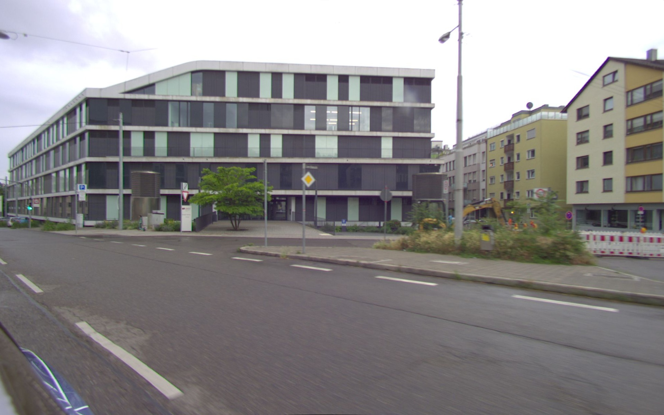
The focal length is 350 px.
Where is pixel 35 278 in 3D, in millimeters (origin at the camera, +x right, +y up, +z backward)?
(-7560, -1831, -8952)

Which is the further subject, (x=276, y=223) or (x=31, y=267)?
(x=276, y=223)

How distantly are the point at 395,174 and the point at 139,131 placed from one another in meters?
30.2

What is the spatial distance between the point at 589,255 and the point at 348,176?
3008 cm

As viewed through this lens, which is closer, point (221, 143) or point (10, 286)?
point (10, 286)

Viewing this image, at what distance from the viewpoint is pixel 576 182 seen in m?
40.1

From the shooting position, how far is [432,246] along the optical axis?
1391cm

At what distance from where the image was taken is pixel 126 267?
35.8 feet

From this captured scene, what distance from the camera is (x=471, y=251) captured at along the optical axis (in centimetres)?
1271

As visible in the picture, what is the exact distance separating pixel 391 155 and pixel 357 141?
458 cm

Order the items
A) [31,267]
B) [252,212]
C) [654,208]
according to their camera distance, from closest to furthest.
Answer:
[31,267] < [252,212] < [654,208]

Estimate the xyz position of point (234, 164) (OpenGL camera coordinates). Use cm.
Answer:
(-1063, 468, -3977)

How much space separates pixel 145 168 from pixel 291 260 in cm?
3507

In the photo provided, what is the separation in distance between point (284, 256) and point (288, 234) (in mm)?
17982

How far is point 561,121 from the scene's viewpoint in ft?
153

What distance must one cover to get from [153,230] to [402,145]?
29.2m

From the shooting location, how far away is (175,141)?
134 feet

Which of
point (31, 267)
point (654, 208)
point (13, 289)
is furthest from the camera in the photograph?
point (654, 208)

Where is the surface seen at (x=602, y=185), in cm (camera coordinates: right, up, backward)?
(2917, 218, -3652)

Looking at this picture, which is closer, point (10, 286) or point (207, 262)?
point (10, 286)

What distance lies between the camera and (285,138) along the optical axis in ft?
137

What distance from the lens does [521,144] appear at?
50348 mm

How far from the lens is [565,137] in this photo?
46699 mm
